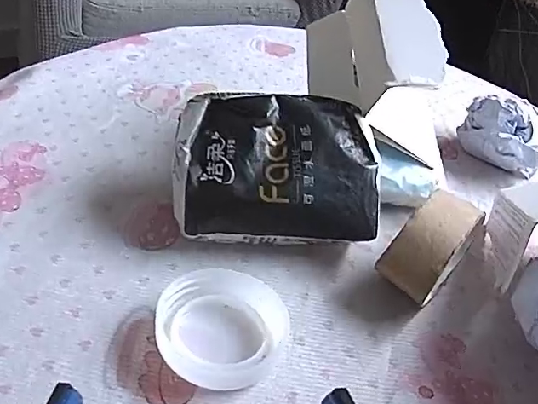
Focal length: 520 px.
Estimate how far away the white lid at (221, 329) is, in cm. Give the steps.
Real size ≈ 4.3 cm
Edge pixels: (155, 329), (289, 329)
Size in pixels = 289 - 155 = 134 px
Depth = focal length · real size / size in pixels = 520 · 4.3 / 134 = 16.7 cm
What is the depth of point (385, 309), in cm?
17.9
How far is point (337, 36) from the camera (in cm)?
22.6
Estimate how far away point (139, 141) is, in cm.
24.1
